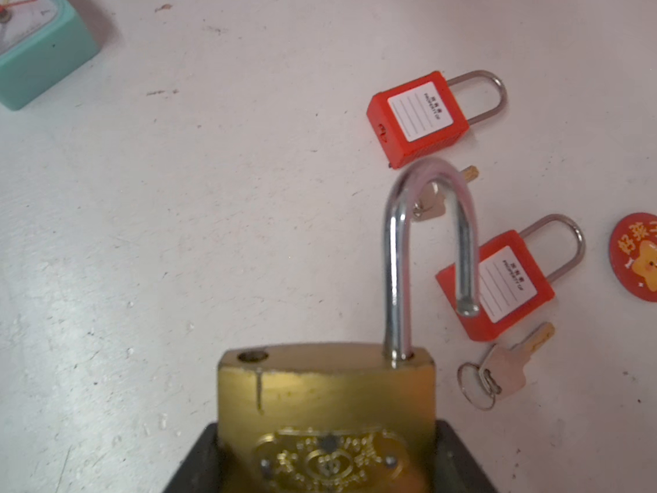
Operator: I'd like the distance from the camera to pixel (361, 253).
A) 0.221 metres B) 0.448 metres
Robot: A)
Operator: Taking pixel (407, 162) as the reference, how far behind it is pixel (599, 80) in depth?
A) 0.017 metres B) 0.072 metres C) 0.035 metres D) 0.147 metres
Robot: C)
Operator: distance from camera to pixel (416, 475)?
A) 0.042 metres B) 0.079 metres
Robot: B)
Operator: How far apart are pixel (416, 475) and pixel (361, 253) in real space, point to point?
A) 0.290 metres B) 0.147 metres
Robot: B)
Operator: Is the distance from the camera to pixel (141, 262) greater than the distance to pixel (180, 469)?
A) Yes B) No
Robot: A)
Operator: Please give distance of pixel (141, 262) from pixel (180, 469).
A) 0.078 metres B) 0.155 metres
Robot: B)
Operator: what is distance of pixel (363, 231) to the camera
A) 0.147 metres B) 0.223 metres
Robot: B)
